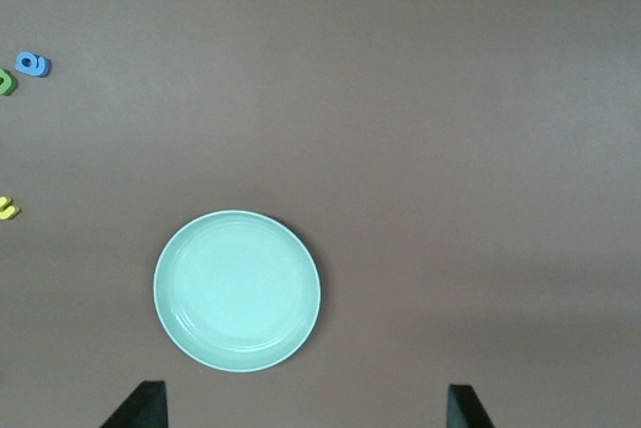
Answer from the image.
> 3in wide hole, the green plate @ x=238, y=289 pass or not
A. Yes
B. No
B
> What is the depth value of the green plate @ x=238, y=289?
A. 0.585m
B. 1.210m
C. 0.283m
A
